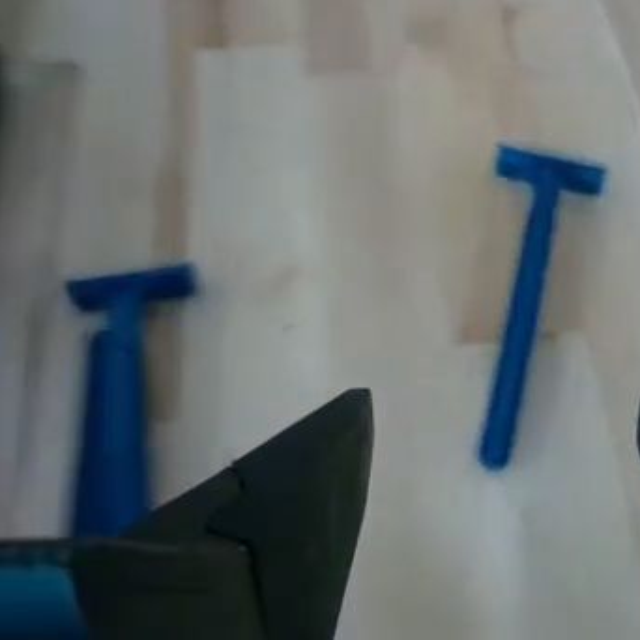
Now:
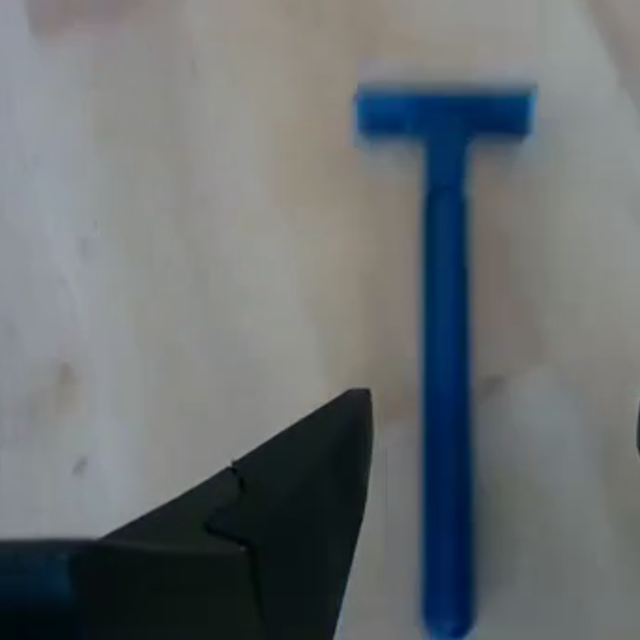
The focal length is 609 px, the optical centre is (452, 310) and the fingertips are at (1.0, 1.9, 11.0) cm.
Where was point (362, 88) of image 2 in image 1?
[498, 146]
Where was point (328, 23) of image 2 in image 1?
[482, 100]
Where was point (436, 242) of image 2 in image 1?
[531, 242]
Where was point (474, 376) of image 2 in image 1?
[536, 329]
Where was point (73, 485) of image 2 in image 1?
[283, 338]
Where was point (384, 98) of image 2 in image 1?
[513, 153]
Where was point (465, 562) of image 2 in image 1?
[511, 423]
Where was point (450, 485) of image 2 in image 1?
[512, 378]
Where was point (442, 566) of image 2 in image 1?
[497, 421]
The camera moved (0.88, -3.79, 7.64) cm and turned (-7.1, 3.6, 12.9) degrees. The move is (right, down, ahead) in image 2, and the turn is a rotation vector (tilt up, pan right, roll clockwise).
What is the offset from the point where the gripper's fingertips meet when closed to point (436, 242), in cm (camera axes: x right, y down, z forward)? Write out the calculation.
In image 1: (531, 242)
Lens distortion: small
With the camera's turn undone = (531, 242) rotated by (7.1, -3.6, -12.9) degrees = (468, 153)
Disparity in y = 153 − 242 = -89 px
Pixels from centre = 153 − 310 = -157 px
Depth = (focal length × move down − pixels from centre × move ahead) ÷ disparity = (609 × (-3.79) − (-157) × 7.64) ÷ (-89) = (-2308.11 − (-1199.48)) ÷ (-89) = -1108.63 ÷ (-89) = 12.5 cm
Right of the camera = (x − centre x) × depth ÷ focal length = (436 − 452) × 12.5 ÷ 609 = -0.3 cm
Down from the camera = (y − centre y) × depth ÷ focal length = (242 − 310) × 12.5 ÷ 609 = -1.4 cm
Offset = (right, down, depth) − fingertips = (-0.3, -1.4, 12.5) − (1.0, 1.9, 11.0) = (-1.3, -3.3, 1.5) cm
Is that point where the fingertips would close? no
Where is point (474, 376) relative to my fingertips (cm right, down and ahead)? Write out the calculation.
In image 1: (536, 329)
Lens distortion: small
With the camera's turn undone = (536, 329) rotated by (7.1, -3.6, -12.9) degrees = (492, 239)
Disparity in y = 239 − 376 = -137 px
Pixels from centre = 239 − 310 = -71 px
Depth = (focal length × move down − pixels from centre × move ahead) ÷ disparity = (609 × (-3.79) − (-71) × 7.64) ÷ (-137) = (-2308.11 − (-542.44)) ÷ (-137) = -1765.67 ÷ (-137) = 12.9 cm
Right of the camera = (x − centre x) × depth ÷ focal length = (474 − 452) × 12.9 ÷ 609 = 0.5 cm
Down from the camera = (y − centre y) × depth ÷ focal length = (376 − 310) × 12.9 ÷ 609 = 1.4 cm
Offset = (right, down, depth) − fingertips = (0.5, 1.4, 12.9) − (1.0, 1.9, 11.0) = (-0.5, -0.5, 1.9) cm
Is that point where the fingertips would close? no
